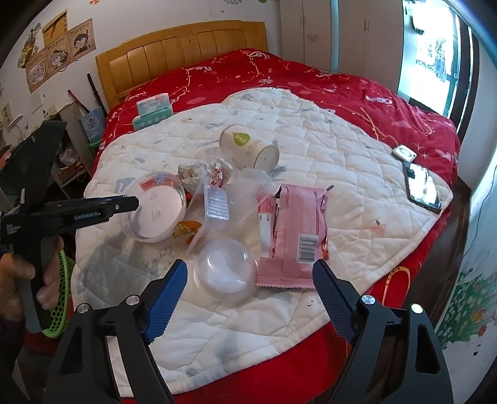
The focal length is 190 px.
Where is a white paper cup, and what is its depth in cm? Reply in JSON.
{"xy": [252, 152], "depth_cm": 26.6}
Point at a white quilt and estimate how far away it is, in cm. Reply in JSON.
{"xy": [209, 340], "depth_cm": 14.4}
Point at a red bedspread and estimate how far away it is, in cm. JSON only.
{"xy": [251, 67], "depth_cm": 124.1}
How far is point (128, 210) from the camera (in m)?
0.201
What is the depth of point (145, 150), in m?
0.411
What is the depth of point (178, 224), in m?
0.198
